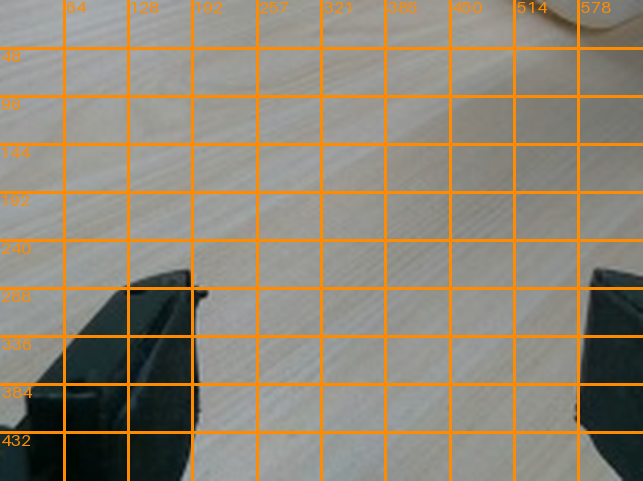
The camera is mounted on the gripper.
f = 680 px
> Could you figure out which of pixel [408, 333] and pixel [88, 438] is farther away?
That's pixel [408, 333].
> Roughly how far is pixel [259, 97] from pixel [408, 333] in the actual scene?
Around 11.6 centimetres, point to point.
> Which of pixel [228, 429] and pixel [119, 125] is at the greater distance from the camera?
Pixel [119, 125].
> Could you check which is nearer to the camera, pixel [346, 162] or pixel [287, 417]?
It looks like pixel [287, 417] is nearer.
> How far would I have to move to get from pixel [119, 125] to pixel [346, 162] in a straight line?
7.9 centimetres or so.
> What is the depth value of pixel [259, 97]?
That's 26.1 centimetres.
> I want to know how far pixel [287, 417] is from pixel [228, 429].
Roughly 1.5 centimetres.
